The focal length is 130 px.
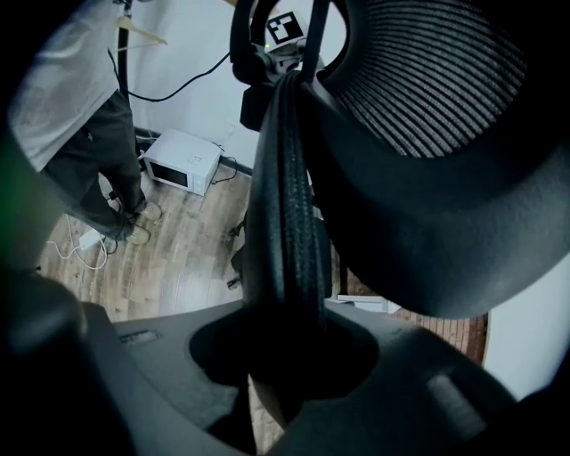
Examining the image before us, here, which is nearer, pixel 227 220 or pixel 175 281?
pixel 175 281

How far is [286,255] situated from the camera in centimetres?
6.2

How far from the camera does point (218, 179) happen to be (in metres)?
1.085

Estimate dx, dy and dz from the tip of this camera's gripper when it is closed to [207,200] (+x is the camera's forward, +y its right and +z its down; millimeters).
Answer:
(883, -623, -264)

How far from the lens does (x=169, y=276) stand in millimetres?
701

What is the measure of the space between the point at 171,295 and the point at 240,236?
660 mm

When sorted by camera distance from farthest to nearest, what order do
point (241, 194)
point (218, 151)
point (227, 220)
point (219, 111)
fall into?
1. point (241, 194)
2. point (227, 220)
3. point (218, 151)
4. point (219, 111)

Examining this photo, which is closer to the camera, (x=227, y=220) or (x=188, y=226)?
(x=188, y=226)

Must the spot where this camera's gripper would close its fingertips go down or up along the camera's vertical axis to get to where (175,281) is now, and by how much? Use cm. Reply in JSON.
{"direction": "down", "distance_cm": 31.4}

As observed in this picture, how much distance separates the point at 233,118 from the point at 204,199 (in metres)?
0.649

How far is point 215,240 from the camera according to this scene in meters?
0.948

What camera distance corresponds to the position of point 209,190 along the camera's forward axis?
40.18 inches

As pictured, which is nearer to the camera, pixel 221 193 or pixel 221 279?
pixel 221 279

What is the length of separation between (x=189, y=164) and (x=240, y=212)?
0.552 metres

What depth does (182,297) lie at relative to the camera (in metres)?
0.707

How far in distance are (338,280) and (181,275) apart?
1697 mm

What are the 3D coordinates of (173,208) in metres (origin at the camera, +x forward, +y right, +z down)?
(0.824, -0.827, -0.134)

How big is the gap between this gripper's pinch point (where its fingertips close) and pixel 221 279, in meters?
0.965

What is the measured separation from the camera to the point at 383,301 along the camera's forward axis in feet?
2.235

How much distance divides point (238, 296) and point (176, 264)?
49.2 cm

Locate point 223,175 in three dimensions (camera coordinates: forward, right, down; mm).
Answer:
(1121, -556, -465)

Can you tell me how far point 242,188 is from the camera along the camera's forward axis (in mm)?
1202

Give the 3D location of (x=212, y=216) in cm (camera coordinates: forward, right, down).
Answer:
(98.2, -57.1, -7.9)

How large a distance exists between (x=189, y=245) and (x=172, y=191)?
1.456ft

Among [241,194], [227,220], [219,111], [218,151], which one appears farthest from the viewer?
[241,194]

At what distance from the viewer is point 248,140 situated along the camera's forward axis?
3.049ft
